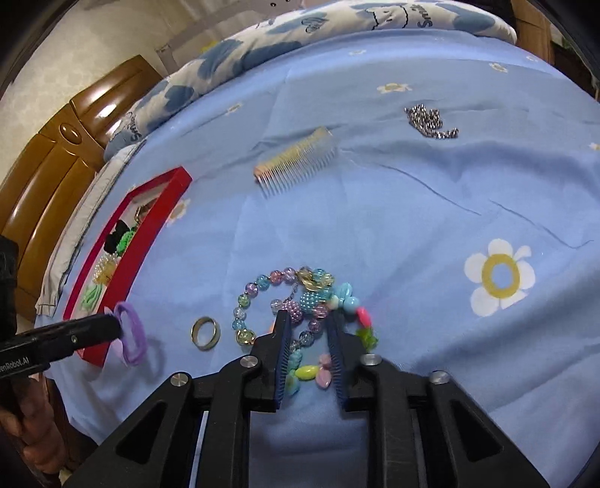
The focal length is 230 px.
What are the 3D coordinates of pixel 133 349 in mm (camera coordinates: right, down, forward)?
(-114, 61, 114)

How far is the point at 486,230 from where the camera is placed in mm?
107

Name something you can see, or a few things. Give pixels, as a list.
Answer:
- colourful beaded bracelet [300, 296]
- wooden headboard [56, 150]

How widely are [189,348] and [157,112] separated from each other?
3.323ft

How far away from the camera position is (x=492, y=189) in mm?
119

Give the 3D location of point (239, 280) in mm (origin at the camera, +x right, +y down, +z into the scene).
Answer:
(-46, 16, 158)

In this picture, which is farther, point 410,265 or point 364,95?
point 364,95

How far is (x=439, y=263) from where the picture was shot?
112mm

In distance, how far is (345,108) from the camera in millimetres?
243

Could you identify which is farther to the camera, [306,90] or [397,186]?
[306,90]

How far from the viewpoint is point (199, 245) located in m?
0.199

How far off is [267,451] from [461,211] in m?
0.181

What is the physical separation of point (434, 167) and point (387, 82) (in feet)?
0.727

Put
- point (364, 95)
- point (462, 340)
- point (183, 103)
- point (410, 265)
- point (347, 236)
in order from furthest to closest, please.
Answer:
point (183, 103)
point (364, 95)
point (347, 236)
point (410, 265)
point (462, 340)

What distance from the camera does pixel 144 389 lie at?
0.133 metres

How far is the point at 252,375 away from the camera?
2.85 inches

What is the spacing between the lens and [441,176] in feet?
0.466

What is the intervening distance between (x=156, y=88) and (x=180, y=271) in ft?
3.669
